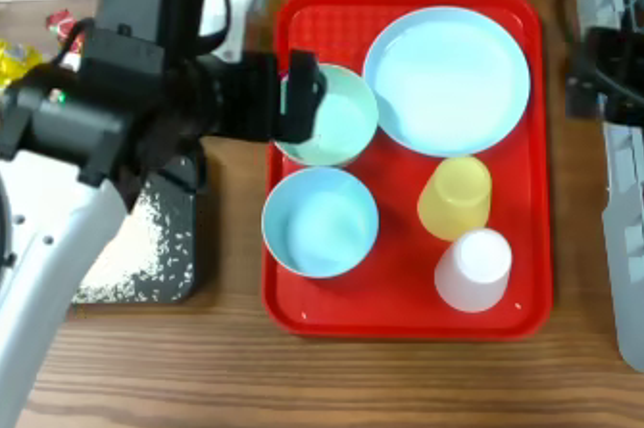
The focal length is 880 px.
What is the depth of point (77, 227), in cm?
44.8
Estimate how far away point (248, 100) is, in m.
0.625
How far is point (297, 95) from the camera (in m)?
0.633
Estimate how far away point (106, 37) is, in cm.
50.9
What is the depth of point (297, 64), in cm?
63.3
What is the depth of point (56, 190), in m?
0.448
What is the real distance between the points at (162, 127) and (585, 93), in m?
0.329
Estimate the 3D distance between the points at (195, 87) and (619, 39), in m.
0.313
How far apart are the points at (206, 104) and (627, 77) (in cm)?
30.2
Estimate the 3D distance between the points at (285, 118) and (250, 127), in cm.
2.8
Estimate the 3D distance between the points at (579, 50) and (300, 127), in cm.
22.7
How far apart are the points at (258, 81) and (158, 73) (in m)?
0.119
